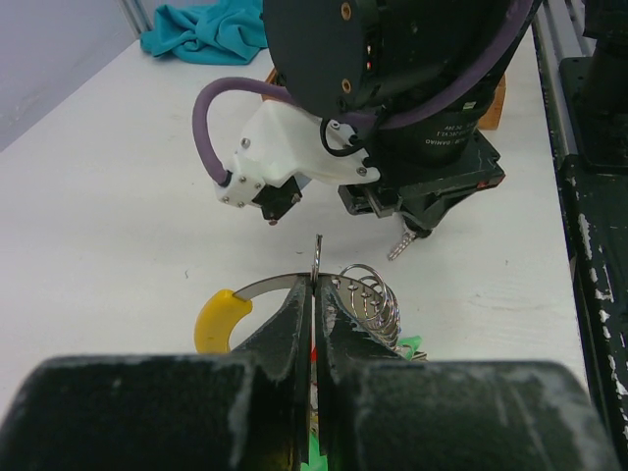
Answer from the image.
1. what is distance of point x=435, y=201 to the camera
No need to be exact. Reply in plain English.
Relative to the camera, point x=435, y=201 sits at a depth of 27 centimetres.
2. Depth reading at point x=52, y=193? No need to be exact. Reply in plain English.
In camera coordinates, point x=52, y=193 has a depth of 45 centimetres.
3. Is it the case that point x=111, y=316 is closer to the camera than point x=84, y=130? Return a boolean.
True
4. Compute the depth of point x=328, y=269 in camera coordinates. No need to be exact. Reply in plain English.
The photo places point x=328, y=269 at a depth of 32 centimetres.
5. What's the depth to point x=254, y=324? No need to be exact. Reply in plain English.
From the lens, point x=254, y=324 is about 30 centimetres away.
